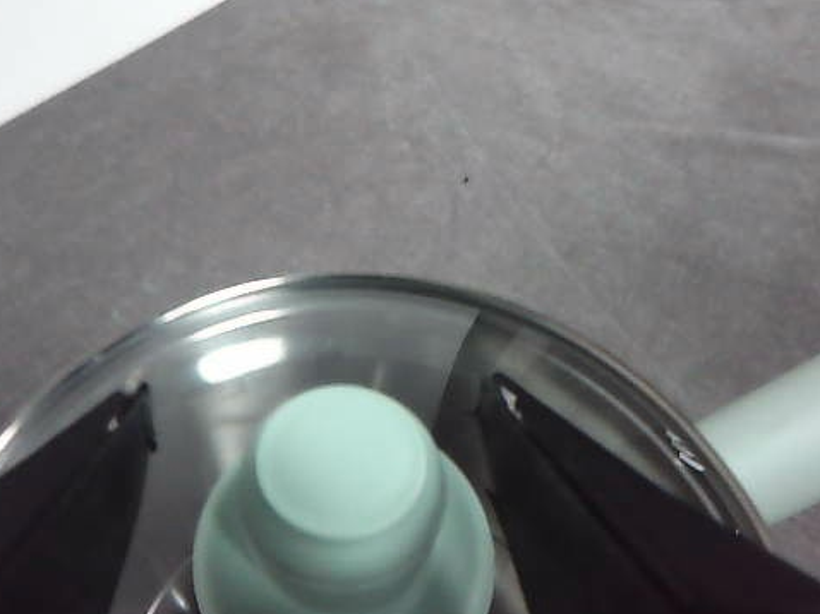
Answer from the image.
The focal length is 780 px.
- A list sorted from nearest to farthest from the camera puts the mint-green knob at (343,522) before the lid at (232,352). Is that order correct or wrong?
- correct
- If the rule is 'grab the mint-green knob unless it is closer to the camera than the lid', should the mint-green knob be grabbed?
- no
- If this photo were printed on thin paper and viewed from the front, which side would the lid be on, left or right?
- left
